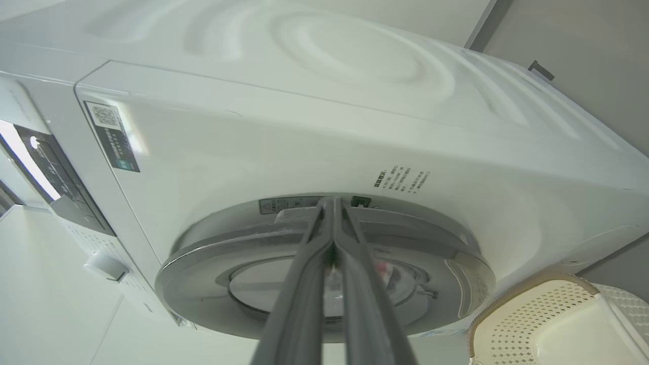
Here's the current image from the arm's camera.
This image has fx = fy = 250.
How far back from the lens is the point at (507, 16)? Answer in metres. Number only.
0.622
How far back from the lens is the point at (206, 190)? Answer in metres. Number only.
0.237
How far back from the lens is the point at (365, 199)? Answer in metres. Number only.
0.238
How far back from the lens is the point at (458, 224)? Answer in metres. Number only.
0.271
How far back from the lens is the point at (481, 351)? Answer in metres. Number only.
0.432
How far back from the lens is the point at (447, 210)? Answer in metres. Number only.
0.249
